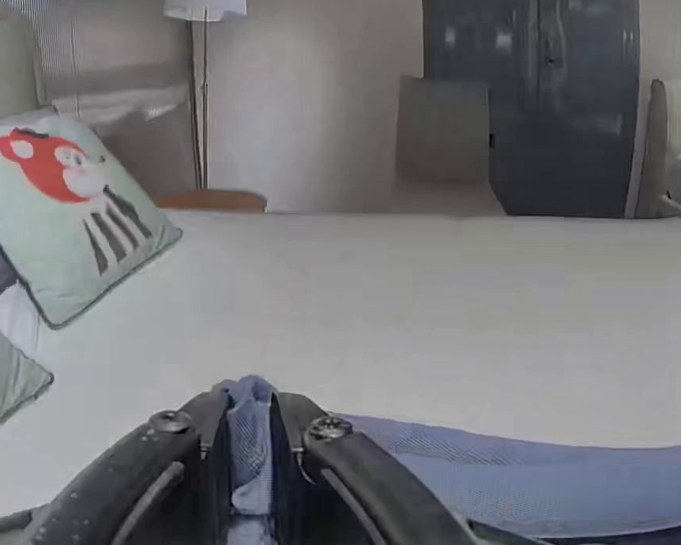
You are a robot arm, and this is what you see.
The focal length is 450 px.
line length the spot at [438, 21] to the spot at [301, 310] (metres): 2.22
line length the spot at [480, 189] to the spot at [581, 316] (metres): 1.06
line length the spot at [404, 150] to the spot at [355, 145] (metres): 0.87
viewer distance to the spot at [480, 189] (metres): 1.65
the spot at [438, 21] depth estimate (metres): 2.25
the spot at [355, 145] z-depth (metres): 2.55
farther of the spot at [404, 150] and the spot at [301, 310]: spot at [404, 150]
